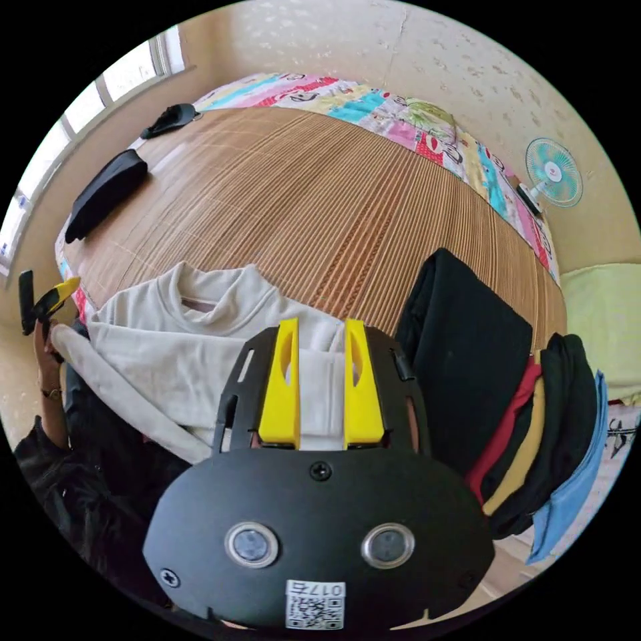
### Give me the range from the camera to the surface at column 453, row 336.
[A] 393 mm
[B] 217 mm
B

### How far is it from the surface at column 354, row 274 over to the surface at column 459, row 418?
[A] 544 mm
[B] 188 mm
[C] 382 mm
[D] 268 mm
D

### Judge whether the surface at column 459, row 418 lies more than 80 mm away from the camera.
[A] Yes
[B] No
A

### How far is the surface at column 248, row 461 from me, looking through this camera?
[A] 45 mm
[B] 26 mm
A

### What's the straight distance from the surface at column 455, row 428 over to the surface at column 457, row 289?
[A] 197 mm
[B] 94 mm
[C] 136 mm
A

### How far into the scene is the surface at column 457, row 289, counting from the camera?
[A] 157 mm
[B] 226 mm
B

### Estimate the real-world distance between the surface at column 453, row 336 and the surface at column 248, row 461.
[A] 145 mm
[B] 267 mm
B

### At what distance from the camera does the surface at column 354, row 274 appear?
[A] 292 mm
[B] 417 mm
A

